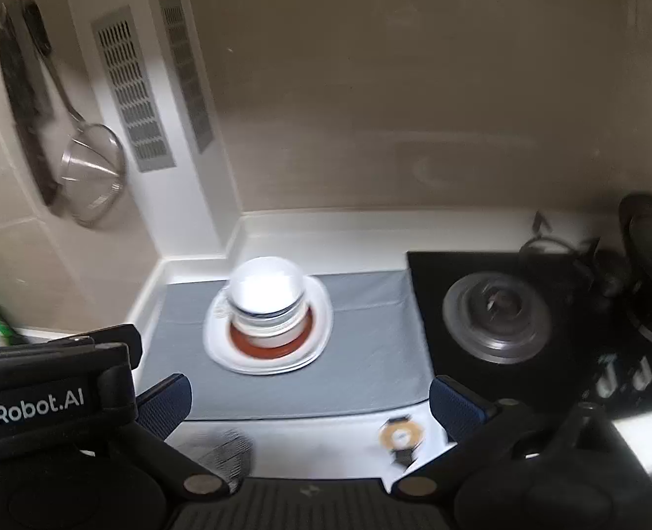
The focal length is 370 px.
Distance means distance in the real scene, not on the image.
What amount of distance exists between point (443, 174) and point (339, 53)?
326mm

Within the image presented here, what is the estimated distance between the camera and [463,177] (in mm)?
721

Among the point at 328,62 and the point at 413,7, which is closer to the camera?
the point at 413,7

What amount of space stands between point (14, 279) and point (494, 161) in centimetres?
96.6

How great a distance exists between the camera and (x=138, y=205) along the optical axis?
0.65 metres

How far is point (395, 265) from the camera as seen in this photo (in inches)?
28.91

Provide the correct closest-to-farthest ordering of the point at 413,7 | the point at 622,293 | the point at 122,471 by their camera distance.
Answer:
the point at 122,471
the point at 413,7
the point at 622,293

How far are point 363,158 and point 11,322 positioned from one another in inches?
33.84

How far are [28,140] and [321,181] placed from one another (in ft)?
1.87

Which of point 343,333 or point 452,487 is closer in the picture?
point 452,487

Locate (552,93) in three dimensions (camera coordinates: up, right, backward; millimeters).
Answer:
(347, 444, -561)

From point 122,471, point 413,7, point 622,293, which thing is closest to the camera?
point 122,471

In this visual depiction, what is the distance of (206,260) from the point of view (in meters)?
0.74

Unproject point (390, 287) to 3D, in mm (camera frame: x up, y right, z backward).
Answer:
(-42, 122, -684)

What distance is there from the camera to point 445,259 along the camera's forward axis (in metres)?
0.73

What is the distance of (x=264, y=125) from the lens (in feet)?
2.26

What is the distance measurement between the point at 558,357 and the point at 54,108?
89.8 cm

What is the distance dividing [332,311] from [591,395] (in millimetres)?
492

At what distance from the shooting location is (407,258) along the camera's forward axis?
0.74 m

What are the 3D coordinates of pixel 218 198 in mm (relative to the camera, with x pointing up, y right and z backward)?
(135, -216, -707)

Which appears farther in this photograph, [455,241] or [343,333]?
[455,241]

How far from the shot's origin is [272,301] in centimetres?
54.7

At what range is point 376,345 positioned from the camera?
0.59 m
